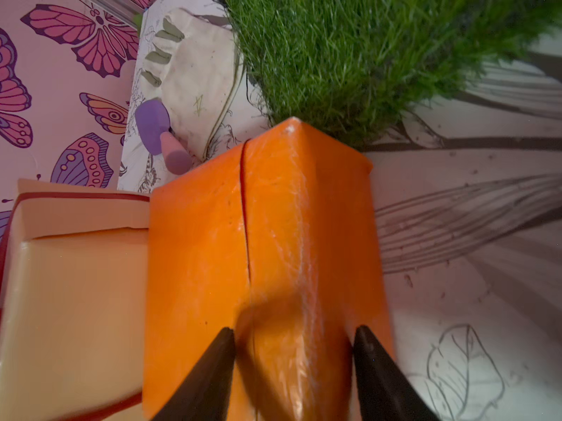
Prompt: depth of point (36,354)
Response: 14.6 centimetres

Prompt: Report the depth value at point (385,174).
Response: 14.2 centimetres

Prompt: From where this photo was taken, how far away is point (33,131)?
Response: 44.6 centimetres

Prompt: Which of point (147,131) or point (303,320) is the shorter distance from the camera?
Response: point (303,320)

